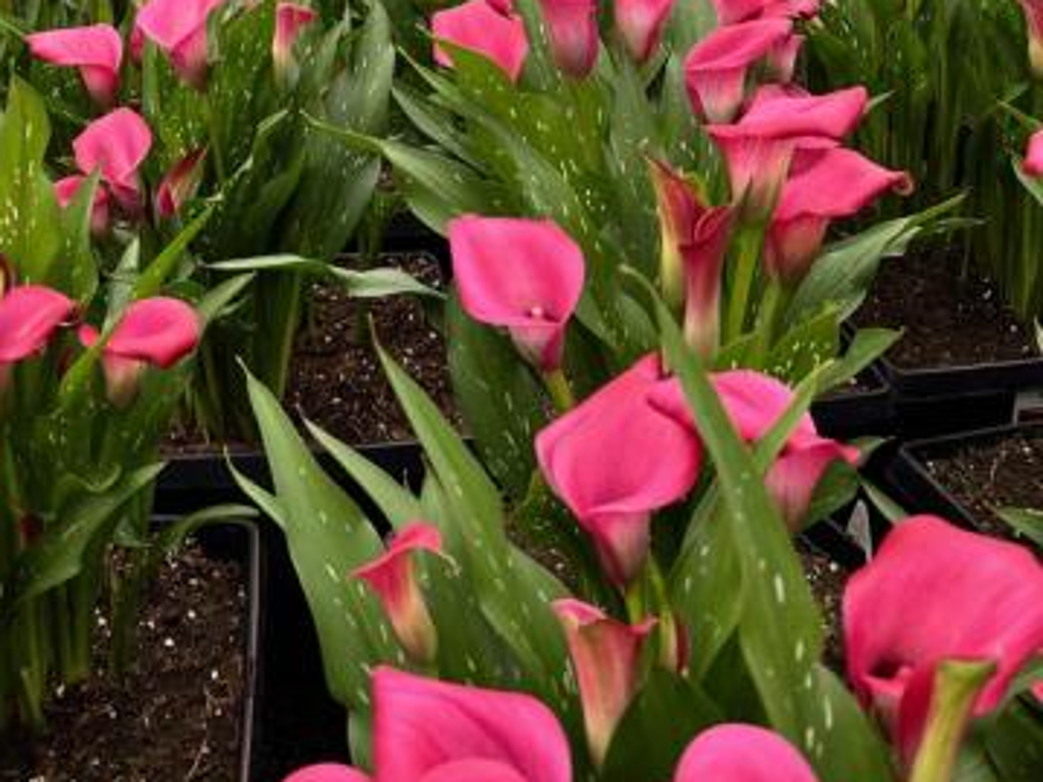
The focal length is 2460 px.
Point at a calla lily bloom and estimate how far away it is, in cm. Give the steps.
Position in the image: (620, 466)
Edges: (617, 582), (626, 370)
Apparent size = sqrt((626 - 617)^2 + (582 - 370)^2) = 212 px
Physical size: about 7.9 cm
Depth = focal length * physical size / apparent size = 2460 * 7.9 / 212 = 91.7 cm
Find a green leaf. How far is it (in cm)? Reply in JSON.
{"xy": [777, 600], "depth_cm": 89.1}
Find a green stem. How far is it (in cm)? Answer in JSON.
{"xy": [942, 745], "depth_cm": 83.2}
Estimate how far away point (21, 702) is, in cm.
137.3
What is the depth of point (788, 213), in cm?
114.6
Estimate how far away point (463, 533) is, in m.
1.03
